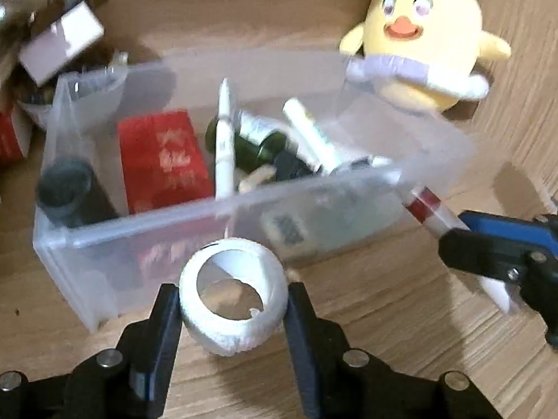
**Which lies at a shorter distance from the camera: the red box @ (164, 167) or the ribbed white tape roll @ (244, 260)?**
ribbed white tape roll

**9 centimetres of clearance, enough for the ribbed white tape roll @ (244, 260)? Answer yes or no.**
Yes.

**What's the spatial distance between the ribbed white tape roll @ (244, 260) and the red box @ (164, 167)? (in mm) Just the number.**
118

